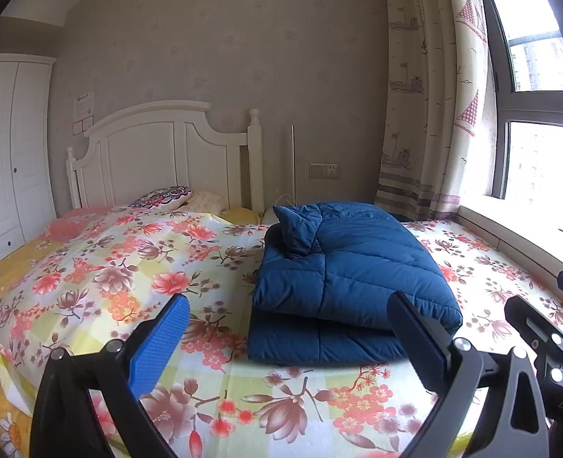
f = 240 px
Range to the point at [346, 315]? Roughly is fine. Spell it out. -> twenty-two centimetres
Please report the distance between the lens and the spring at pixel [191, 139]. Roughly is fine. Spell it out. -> no spring visible
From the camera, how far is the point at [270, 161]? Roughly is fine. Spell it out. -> one hundred thirty centimetres
